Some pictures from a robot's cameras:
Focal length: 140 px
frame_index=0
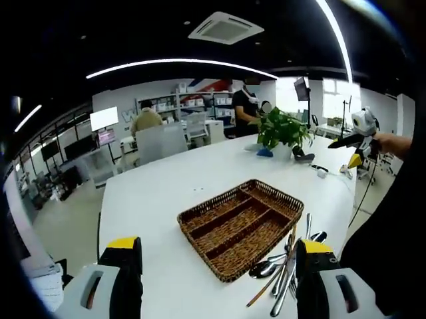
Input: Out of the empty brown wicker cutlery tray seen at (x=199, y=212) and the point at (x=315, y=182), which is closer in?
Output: the empty brown wicker cutlery tray seen at (x=199, y=212)
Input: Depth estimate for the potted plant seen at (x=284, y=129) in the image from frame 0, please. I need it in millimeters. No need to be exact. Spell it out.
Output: seven hundred eight millimetres
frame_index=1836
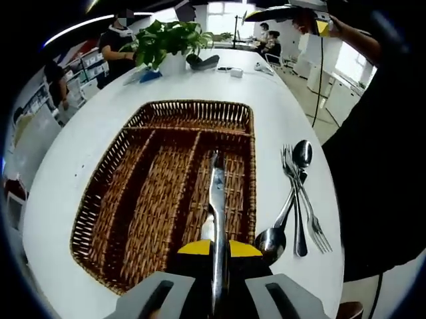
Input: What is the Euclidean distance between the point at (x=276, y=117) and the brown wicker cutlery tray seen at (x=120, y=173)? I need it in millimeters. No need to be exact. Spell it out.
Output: three hundred eighty-four millimetres
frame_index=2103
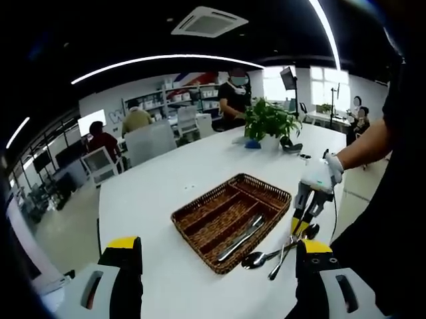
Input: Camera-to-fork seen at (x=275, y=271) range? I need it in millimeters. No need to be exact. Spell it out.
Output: two hundred seventy-two millimetres
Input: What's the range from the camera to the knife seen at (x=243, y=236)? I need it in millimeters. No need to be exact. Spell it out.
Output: three hundred eighty-one millimetres
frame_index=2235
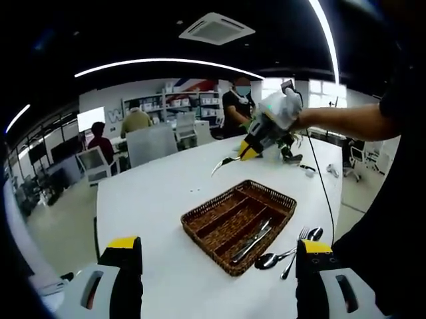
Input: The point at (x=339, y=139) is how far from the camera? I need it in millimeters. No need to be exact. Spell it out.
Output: two thousand two hundred forty-three millimetres
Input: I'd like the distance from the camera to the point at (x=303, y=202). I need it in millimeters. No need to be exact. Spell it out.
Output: five hundred thirty millimetres
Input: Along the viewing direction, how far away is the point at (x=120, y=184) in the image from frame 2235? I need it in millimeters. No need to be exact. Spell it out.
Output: six hundred eighty-eight millimetres
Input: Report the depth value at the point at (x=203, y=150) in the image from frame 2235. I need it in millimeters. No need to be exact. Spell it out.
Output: one thousand one hundred eighty-one millimetres
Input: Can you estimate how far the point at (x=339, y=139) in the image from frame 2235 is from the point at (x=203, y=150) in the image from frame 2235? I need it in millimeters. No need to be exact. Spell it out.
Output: three thousand thirty millimetres
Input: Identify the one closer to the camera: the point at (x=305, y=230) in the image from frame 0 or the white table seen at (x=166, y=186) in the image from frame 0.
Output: the point at (x=305, y=230) in the image from frame 0
